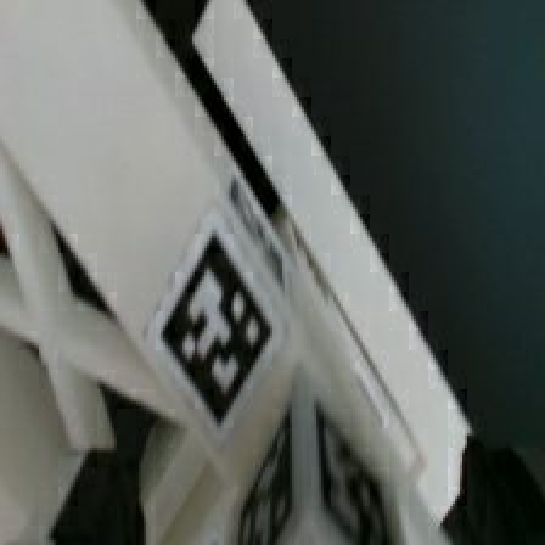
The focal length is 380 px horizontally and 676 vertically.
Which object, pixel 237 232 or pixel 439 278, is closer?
pixel 237 232

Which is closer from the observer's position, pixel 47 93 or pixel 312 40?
pixel 47 93

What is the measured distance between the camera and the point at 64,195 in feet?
0.291

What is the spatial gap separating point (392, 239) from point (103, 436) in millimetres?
145

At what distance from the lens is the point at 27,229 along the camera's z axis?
0.095m

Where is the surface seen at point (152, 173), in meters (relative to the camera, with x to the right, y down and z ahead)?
(-0.029, -0.012, 0.089)

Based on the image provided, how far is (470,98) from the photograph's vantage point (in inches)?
7.38

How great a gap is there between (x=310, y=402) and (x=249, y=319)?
20mm

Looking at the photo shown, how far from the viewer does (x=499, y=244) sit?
20.0 cm

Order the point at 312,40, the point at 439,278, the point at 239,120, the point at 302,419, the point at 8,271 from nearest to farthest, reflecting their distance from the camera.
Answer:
the point at 302,419 → the point at 8,271 → the point at 239,120 → the point at 312,40 → the point at 439,278

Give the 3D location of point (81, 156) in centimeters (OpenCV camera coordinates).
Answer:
(-4.4, -1.4, 8.7)

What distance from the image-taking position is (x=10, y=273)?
9.9cm

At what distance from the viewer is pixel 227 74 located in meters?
0.151

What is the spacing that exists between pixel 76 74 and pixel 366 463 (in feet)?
0.276

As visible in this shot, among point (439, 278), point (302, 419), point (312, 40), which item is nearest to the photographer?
point (302, 419)

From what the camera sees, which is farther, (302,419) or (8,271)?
(8,271)

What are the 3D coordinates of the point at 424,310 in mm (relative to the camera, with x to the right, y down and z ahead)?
(78, 13, 204)

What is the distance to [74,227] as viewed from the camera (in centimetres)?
9.0

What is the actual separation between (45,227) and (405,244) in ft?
0.523

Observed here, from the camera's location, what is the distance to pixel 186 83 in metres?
0.103

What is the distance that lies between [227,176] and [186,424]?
37 millimetres

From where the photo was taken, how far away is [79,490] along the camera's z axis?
0.232 ft

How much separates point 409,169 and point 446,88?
1.05 inches
